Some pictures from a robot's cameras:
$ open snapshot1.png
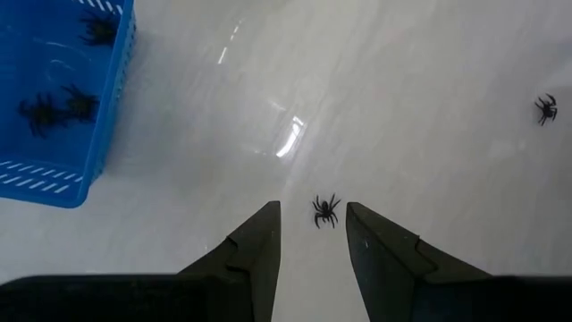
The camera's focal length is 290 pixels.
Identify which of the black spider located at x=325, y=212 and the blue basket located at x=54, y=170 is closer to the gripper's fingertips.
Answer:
The black spider
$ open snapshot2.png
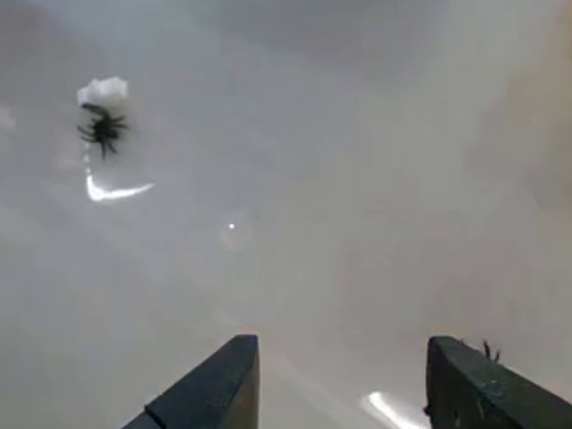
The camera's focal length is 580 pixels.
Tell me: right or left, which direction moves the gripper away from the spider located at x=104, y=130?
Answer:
Right
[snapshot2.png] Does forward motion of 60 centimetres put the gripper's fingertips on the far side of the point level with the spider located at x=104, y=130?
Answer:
Yes
